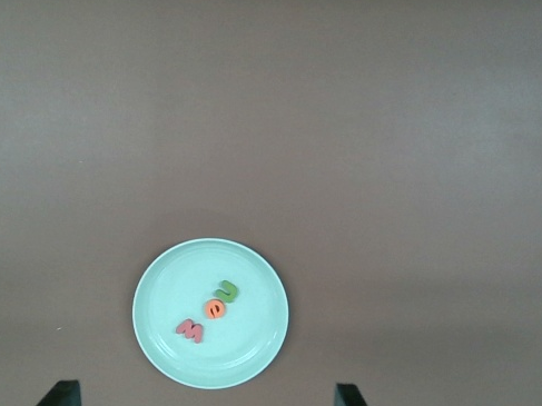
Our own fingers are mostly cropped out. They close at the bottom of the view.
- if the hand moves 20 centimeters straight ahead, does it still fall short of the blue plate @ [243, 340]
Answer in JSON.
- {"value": true}
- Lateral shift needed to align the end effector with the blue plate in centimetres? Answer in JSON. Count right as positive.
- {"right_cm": 1.9}
